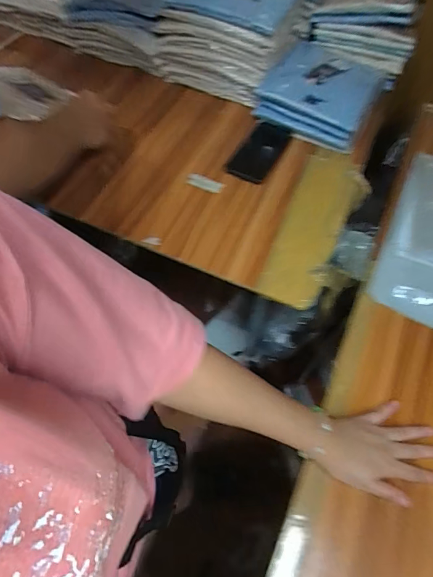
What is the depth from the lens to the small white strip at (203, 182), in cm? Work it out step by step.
Edges: (187, 177), (221, 190)
Actual size across the line of sight ≈ 6.9 cm
Apparent size = √((221 - 187)² + (190 - 177)²) = 36 px
Focal length ≈ 360 px
Depth = focal length × actual size / apparent size = 360 × 6.9 / 36 = 69.0 cm
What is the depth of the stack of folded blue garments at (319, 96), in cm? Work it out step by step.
Edges: (267, 72), (364, 116)
Actual size across the line of sight ≈ 23.1 cm
Apparent size = √((364 - 267)² + (116 - 72)²) = 107 px
Depth = focal length × actual size / apparent size = 360 × 23.1 / 107 = 77.7 cm
